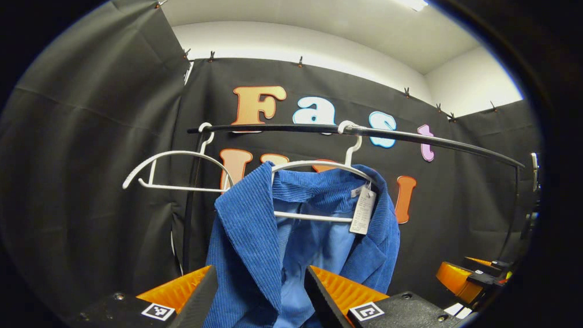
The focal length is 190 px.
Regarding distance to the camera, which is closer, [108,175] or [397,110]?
[108,175]

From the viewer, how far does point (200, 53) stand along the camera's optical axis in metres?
1.046

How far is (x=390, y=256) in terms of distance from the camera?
307 mm

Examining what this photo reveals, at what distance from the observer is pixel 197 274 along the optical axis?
103 mm

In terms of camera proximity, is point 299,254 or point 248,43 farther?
point 248,43

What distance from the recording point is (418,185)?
2.947 ft

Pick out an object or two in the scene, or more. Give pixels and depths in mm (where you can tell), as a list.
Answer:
- white hanger (315,164)
- black rail (413,136): 291 mm
- blue corduroy jacket (265,259): 189 mm

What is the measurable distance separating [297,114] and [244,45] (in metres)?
0.819

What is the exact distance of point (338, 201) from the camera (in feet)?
1.023

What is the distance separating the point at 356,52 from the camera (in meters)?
1.144

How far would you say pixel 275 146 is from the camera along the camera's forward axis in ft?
2.930

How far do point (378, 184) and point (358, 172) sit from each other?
0.161 ft

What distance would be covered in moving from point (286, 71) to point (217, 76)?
434 millimetres

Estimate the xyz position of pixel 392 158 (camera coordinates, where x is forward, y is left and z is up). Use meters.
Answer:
(0.905, -0.560, 0.045)

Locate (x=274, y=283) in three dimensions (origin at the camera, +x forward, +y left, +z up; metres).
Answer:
(0.178, 0.015, -0.163)

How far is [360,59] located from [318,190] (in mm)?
1347

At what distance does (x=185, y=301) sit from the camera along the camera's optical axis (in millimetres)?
62

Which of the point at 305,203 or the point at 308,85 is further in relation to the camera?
the point at 308,85
